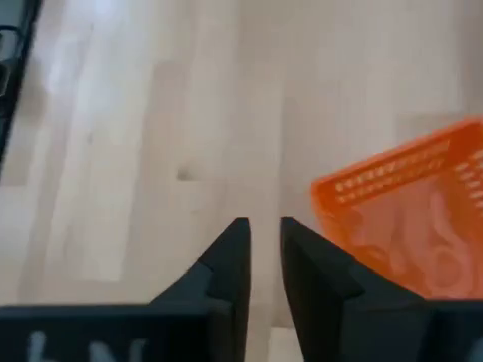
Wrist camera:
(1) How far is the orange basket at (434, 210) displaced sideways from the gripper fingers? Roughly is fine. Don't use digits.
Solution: Thirteen centimetres to the right.
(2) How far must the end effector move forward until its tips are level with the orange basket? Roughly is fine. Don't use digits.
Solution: Eleven centimetres.
